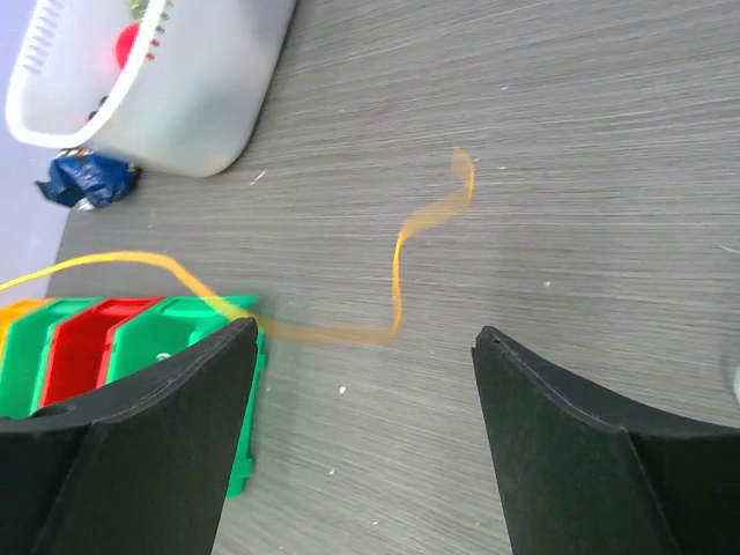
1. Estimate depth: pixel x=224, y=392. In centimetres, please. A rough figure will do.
approx. 12 centimetres
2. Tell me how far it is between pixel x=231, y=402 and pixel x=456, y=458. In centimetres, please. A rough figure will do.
approx. 21 centimetres
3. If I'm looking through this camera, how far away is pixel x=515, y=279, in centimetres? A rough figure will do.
approx. 30 centimetres
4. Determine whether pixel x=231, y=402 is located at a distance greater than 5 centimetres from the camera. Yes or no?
yes
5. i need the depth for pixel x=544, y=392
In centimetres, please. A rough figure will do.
approx. 9 centimetres
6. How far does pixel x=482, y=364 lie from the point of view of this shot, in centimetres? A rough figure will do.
approx. 14 centimetres
